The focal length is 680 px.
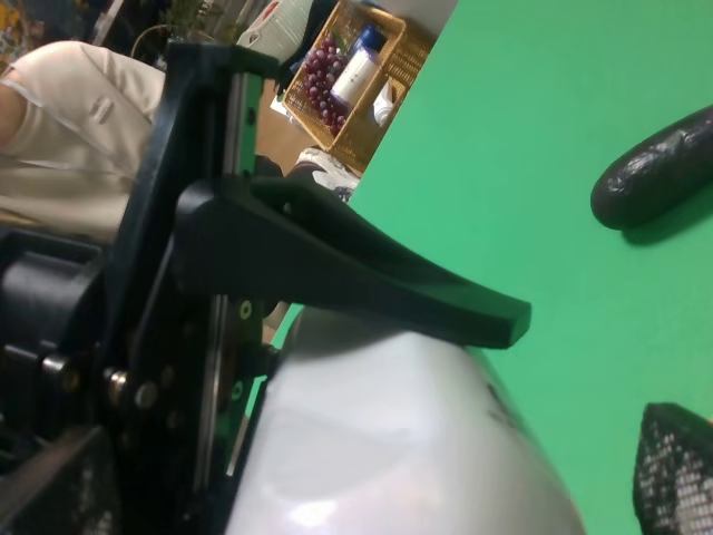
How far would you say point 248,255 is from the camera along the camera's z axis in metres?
0.139

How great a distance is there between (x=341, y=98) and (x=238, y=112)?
1104 millimetres

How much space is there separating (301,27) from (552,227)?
93.1cm

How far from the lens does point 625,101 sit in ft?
1.604

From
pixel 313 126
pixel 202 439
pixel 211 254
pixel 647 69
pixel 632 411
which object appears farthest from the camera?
pixel 313 126

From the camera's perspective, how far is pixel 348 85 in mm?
1199

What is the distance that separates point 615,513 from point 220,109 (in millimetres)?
326

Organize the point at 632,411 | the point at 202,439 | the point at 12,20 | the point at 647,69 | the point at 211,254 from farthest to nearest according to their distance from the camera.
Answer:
1. the point at 12,20
2. the point at 647,69
3. the point at 632,411
4. the point at 202,439
5. the point at 211,254

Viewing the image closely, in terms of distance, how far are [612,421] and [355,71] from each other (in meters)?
0.908

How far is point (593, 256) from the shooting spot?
45.4 centimetres

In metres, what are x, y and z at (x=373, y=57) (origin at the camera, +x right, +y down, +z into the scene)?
(0.025, -0.361, 1.164)

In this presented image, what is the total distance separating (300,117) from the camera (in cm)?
130.0

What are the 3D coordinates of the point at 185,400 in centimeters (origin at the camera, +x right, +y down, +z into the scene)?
(-4.0, 3.1, 15.9)

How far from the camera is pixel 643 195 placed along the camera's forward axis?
39.8 cm

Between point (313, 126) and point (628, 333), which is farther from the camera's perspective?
point (313, 126)

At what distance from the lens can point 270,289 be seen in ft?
0.465

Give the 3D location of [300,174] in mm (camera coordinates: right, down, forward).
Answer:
(-99, -159, 1141)

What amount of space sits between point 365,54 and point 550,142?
691 millimetres

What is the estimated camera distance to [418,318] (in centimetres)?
14.5

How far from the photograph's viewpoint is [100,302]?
152mm

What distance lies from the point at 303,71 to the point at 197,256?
1.188 meters

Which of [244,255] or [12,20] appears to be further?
[12,20]
